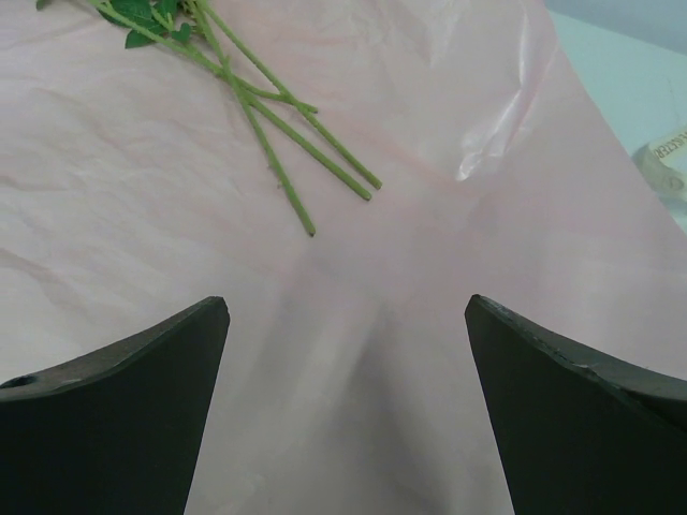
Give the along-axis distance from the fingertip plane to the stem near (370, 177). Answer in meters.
It's 0.147 metres.
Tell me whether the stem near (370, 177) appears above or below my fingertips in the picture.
The stem near (370, 177) appears above the fingertips in the picture.
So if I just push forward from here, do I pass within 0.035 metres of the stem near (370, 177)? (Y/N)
N
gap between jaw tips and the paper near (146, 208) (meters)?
0.162 metres from the fingertips.
